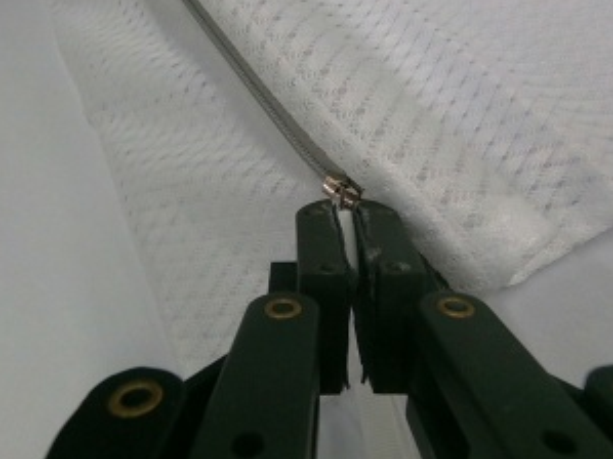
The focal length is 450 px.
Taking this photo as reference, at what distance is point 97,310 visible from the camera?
0.15 meters

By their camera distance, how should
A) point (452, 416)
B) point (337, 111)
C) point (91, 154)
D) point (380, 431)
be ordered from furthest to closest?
point (91, 154) > point (337, 111) > point (380, 431) > point (452, 416)

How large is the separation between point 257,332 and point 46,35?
223 mm

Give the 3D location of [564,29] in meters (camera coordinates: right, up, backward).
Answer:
(0.089, 0.069, -0.149)

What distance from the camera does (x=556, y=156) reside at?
13.2 cm

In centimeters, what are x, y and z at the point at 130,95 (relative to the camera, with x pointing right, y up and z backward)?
(-7.3, 5.5, -18.4)

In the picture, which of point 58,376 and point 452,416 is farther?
point 58,376

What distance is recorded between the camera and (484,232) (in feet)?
0.34

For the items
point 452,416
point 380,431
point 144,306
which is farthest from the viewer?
point 144,306

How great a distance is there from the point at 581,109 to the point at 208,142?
0.13m

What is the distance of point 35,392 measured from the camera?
5.64 inches

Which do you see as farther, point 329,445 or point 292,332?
point 329,445

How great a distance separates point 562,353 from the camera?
0.11 metres

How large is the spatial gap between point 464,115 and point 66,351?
0.15m

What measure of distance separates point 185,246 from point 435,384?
0.10 m

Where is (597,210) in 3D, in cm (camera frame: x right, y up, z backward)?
(8.2, 0.6, -12.3)

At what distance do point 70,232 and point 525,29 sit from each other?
17.9cm

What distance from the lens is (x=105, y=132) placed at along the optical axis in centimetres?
18.1

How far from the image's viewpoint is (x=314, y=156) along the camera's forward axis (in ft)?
0.45

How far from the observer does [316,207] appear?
0.10m

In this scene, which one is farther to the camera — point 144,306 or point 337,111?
point 144,306

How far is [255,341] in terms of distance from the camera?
6.4 centimetres

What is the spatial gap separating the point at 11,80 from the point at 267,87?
0.14 m
